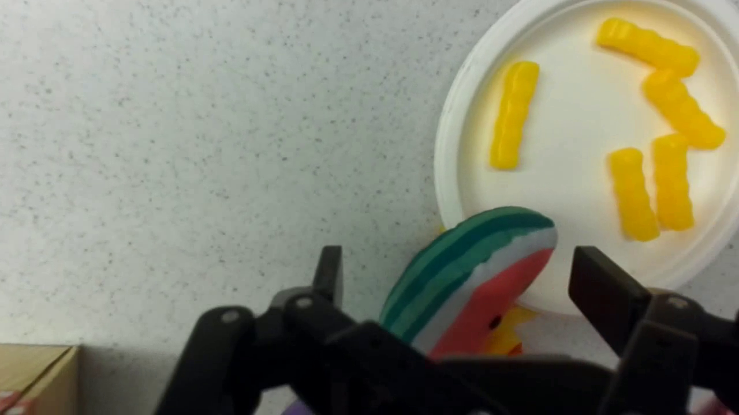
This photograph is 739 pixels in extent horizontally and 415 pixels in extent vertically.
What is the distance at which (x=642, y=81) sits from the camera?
22.2 cm

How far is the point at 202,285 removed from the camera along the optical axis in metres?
0.229

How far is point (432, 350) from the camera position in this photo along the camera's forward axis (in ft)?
0.608

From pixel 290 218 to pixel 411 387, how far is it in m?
0.156

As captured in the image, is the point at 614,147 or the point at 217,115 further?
the point at 614,147

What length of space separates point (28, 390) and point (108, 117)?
0.407 ft

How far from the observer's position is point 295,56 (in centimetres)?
20.6

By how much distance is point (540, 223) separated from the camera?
0.610 ft

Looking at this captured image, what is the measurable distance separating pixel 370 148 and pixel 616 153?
0.133m

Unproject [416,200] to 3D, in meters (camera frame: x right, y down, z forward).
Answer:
(0.024, -0.004, 0.228)

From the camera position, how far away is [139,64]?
200 mm

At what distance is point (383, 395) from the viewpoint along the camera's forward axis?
81 mm

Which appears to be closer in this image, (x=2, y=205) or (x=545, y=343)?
(x=2, y=205)

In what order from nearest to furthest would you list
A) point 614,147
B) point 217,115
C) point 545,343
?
point 217,115 → point 614,147 → point 545,343

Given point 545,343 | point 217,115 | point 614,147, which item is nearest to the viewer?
point 217,115

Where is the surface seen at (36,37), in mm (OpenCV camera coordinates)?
(-153, -78, 194)

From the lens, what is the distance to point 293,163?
0.217 m

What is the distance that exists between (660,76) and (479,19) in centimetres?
9.8

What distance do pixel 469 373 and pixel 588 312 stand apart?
0.079m

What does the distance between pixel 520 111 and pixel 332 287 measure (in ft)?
0.462

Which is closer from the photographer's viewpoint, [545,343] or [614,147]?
[614,147]

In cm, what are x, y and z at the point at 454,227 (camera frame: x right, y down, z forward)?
(4.3, 1.0, 21.7)

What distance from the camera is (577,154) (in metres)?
0.229
